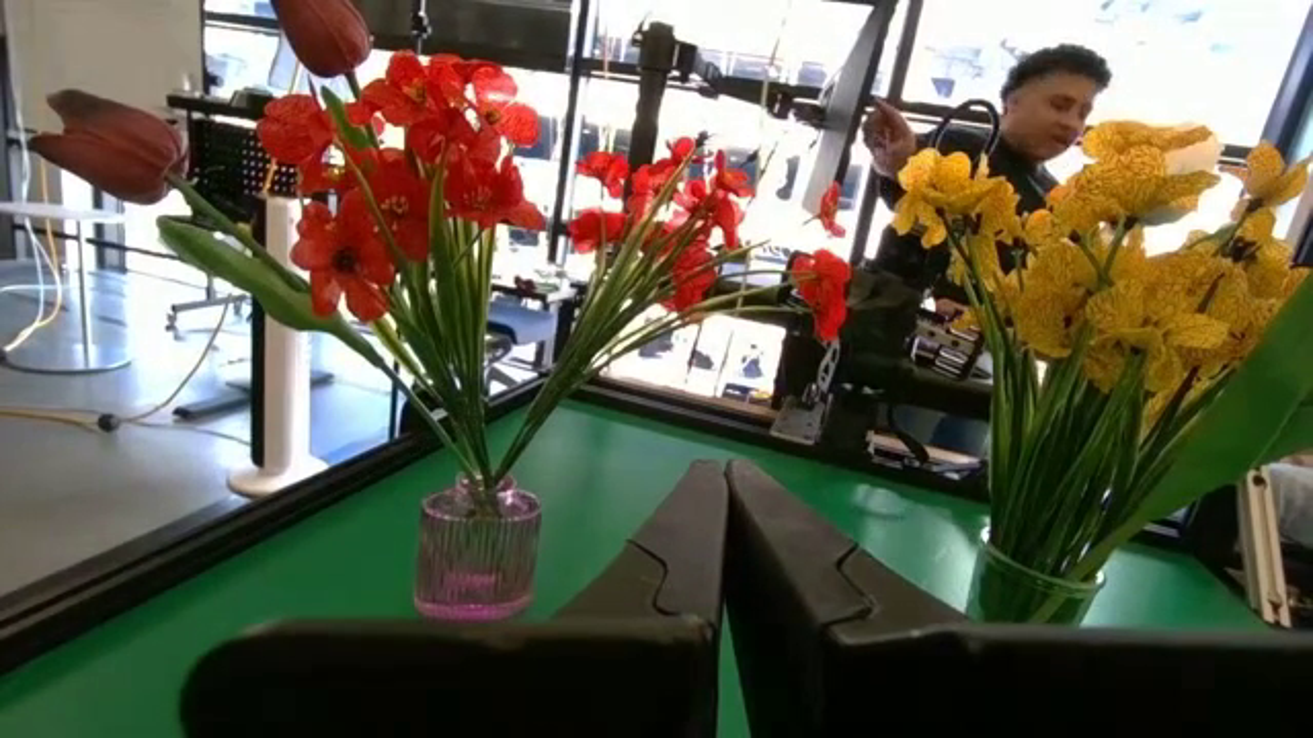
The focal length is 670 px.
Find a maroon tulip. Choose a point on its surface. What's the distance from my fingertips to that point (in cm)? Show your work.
Where the fingertips would meet: pixel (724, 492), depth ≈ 11.0 cm
Maroon tulip: pixel (115, 146), depth ≈ 25.8 cm
Forward = object depth - fingertip depth = 25.8 - 11.0 = 14.8 cm
Right of the fingertips ≈ -22.5 cm
Down from the fingertips ≈ -10.9 cm
Distance = √(forward² + right² + down²) = √(14.8² + (-22.5)² + (-10.9)²) = 29.1 cm
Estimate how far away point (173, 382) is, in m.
2.805
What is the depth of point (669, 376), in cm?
92.7
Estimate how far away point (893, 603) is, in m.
0.061
